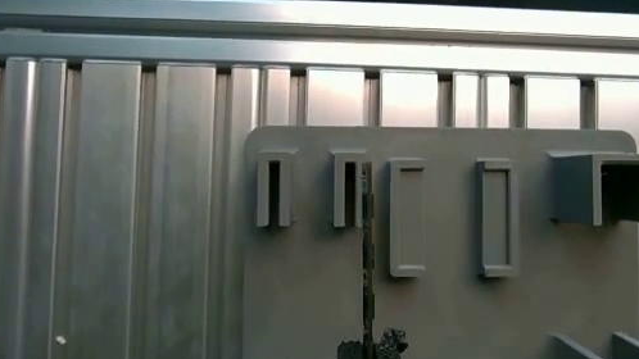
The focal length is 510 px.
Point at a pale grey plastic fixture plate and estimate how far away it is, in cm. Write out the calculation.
Pixel: (481, 276)
Edges: (244, 277), (637, 283)
Span in pixels = √((637 − 244)² + (283 − 277)²) = 393 px
Real span ≈ 20.4 cm
Distance = focal length × real span / span in pixels = 510 × 20.4 / 393 = 26.5 cm
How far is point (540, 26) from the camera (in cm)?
27.4
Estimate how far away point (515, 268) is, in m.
0.250
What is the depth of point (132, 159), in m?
0.264
